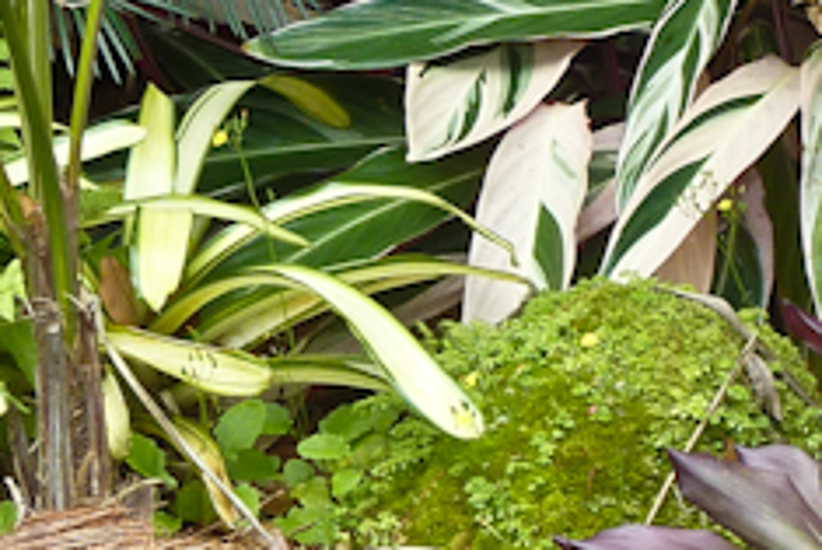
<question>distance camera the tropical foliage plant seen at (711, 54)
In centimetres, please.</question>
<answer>It's roughly 306 cm from the lens.</answer>
